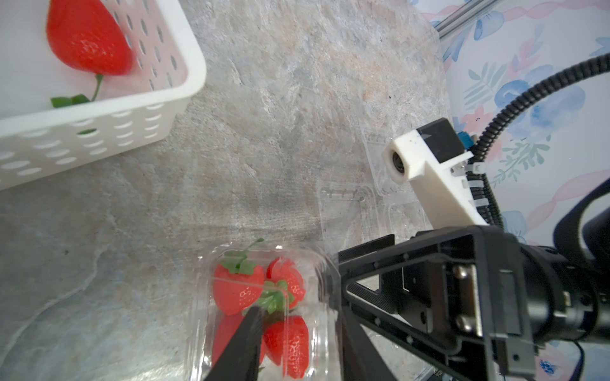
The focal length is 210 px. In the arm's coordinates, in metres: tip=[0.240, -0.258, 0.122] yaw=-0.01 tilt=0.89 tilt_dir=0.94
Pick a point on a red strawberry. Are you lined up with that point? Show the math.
Red strawberry: pixel (287, 344)
Going straight down, the gripper lands at: (282, 306)
Gap right in the picture ≈ 0.003 m
Gap up in the picture ≈ -0.017 m
Picture right, in the arm's axes = (cos(yaw), sin(yaw)) = (cos(-0.01), sin(-0.01)) = (1.000, -0.010)
Picture up, in the arm's axes = (-sin(yaw), cos(yaw)) = (0.010, 1.000)
Move = gap right · picture right + gap up · picture up = 0.003 · (1.000, -0.010) + (-0.017) · (0.010, 1.000) = (0.003, -0.017) m
Target = tip + move = (0.240, -0.258) + (0.003, -0.017) = (0.243, -0.275) m
Length of the move = √(0.003² + (-0.017)²) = 0.017 m
Lined up (within 0.02 m)? 0.017 < 0.02, so yes
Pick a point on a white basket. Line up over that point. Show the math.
White basket: pixel (128, 119)
Going straight down, the gripper lands at: (282, 306)
Gap right in the picture ≈ -0.075 m
Gap up in the picture ≈ 0.088 m
Picture right, in the arm's axes = (cos(yaw), sin(yaw)) = (cos(-0.01), sin(-0.01)) = (1.000, -0.010)
Picture up, in the arm's axes = (-sin(yaw), cos(yaw)) = (0.010, 1.000)
Move = gap right · picture right + gap up · picture up = -0.075 · (1.000, -0.010) + 0.088 · (0.010, 1.000) = (-0.074, 0.089) m
Target = tip + move = (0.240, -0.258) + (-0.074, 0.089) = (0.166, -0.169) m
Length of the move = √((-0.074)² + 0.089²) = 0.116 m
Lined up before moving (within 0.02 m)? 0.116 ≥ 0.02, so no
